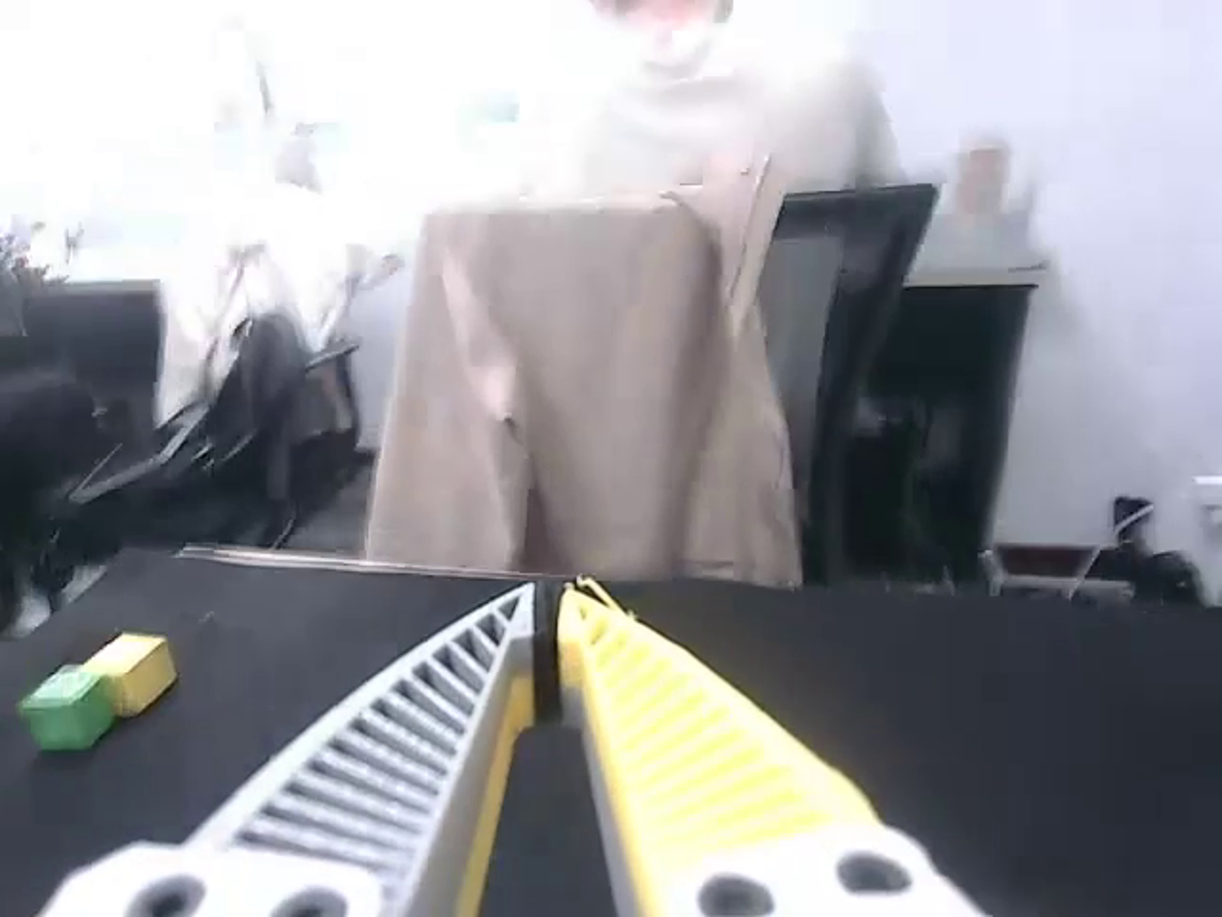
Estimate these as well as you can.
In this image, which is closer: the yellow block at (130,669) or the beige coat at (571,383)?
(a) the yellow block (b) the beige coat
a
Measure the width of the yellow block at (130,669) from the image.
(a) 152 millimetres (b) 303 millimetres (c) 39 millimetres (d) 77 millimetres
c
